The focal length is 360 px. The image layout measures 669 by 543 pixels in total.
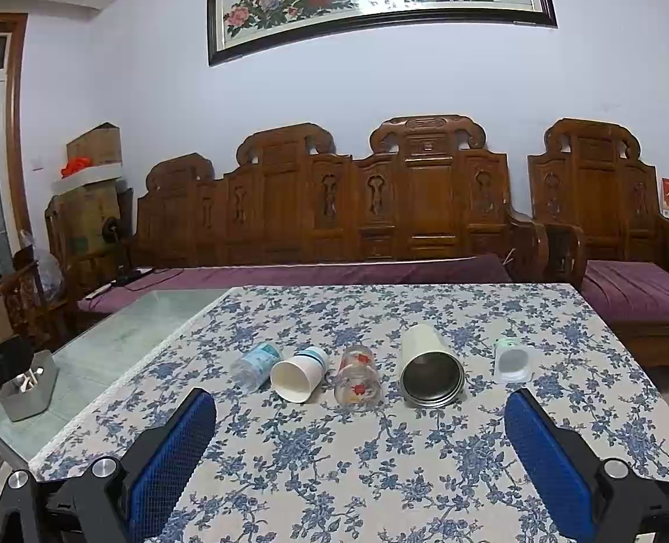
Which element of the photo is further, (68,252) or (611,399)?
(68,252)

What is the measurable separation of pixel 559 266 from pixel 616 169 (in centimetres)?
78.7

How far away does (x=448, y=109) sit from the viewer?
4.755ft

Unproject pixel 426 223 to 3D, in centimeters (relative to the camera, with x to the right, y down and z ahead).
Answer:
(40.5, -21.4, 153.1)

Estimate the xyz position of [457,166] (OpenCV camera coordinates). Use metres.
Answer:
(0.541, -0.474, 1.471)

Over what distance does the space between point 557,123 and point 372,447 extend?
5.207 feet

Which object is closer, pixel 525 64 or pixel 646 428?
pixel 646 428

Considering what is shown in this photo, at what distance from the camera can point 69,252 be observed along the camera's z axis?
1.695m

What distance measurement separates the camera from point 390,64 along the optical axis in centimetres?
146.3

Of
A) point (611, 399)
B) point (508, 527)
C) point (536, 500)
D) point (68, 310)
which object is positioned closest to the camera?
point (508, 527)

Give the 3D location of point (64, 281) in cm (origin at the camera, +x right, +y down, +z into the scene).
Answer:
(-154.8, 2.7, 159.5)

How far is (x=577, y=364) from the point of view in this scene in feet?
1.604

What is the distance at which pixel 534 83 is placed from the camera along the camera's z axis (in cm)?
128.5

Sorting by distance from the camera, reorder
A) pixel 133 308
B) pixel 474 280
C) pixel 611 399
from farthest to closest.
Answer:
pixel 474 280
pixel 133 308
pixel 611 399

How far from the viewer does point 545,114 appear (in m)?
1.310

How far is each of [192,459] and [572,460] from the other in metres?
0.107

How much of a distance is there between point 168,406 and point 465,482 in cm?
47.5

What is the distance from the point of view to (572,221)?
1322mm

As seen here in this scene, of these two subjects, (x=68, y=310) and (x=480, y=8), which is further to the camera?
(x=68, y=310)

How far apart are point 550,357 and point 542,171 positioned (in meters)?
1.168

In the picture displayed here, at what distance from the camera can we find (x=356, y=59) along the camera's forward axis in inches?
59.03

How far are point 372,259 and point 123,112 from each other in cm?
198.1

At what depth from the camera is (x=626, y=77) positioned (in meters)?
1.093
